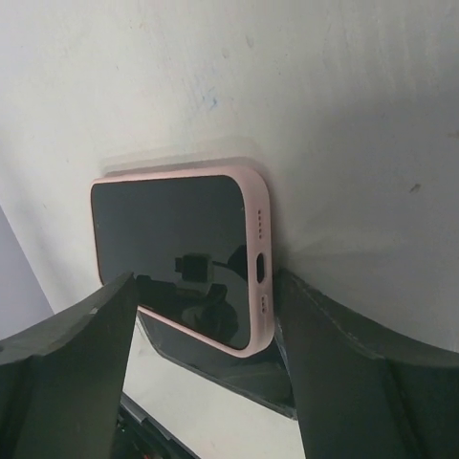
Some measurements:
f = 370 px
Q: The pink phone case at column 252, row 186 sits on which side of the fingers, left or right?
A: Looks like right.
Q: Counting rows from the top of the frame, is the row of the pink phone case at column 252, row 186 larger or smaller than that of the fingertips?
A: The row number is smaller for the pink phone case at column 252, row 186.
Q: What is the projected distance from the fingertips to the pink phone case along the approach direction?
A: 1.7 cm in the pointing direction.
